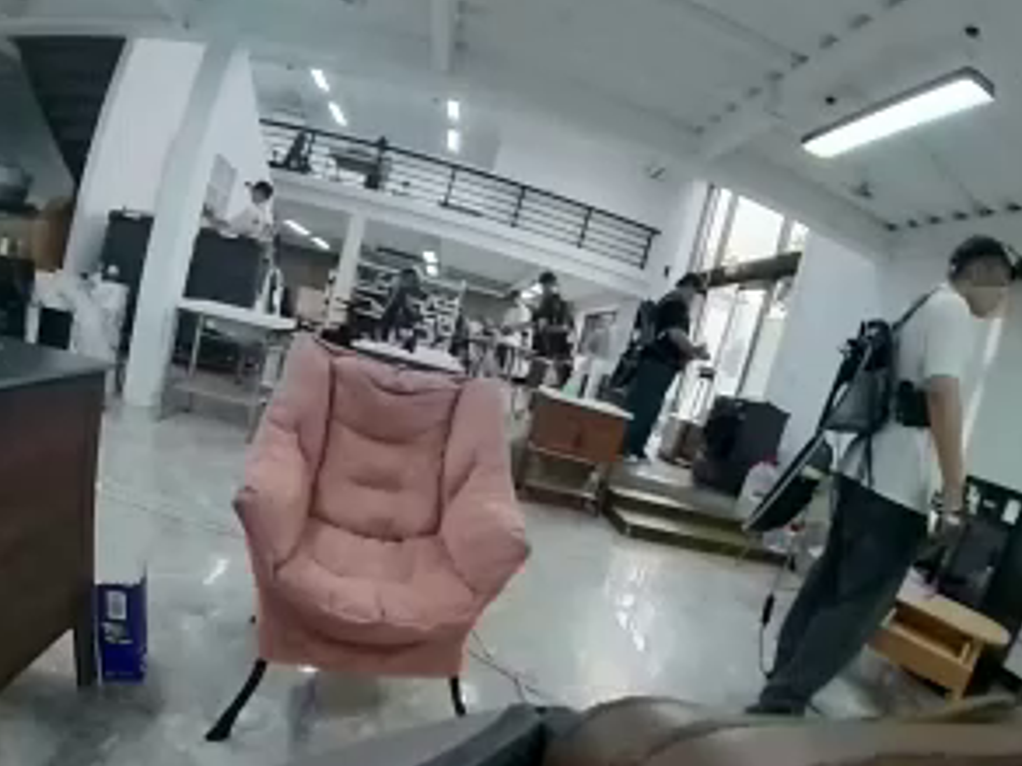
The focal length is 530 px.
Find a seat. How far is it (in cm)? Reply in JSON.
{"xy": [379, 519], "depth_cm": 133.3}
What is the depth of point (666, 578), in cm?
280.9
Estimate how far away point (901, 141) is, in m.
2.459
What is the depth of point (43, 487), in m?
0.727
